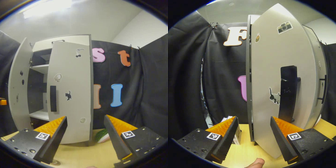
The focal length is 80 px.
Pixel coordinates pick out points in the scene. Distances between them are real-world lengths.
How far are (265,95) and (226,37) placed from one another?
724 millimetres

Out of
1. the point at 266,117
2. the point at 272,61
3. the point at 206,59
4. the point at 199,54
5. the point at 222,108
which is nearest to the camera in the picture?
the point at 272,61

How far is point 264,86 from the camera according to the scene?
0.22 meters

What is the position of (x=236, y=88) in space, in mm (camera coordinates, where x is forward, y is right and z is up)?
(630, -134, -46)

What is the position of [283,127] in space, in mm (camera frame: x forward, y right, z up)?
(88, 47, -76)

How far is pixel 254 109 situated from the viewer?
29.5 centimetres

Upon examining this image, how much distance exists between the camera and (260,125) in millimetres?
259

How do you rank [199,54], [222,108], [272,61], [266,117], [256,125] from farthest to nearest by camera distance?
[222,108] > [199,54] > [256,125] > [266,117] > [272,61]

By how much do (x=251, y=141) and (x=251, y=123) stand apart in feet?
0.62

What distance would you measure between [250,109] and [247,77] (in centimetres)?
15.3

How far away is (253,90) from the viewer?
0.29 m

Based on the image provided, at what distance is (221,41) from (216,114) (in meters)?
0.80

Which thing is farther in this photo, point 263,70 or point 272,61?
point 263,70

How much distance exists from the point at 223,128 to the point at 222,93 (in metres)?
0.58

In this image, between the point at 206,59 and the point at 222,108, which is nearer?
the point at 206,59

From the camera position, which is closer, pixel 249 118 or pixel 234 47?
pixel 249 118

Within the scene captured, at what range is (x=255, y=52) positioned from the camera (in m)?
0.26

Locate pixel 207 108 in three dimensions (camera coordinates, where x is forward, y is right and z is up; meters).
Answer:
(0.575, -0.425, -0.259)

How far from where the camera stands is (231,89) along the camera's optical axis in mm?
628

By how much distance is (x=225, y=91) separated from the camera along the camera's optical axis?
2.045ft

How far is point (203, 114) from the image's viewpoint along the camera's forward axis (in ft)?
1.71

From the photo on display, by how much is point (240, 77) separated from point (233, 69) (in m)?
0.11

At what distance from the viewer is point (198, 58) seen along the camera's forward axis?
473 mm
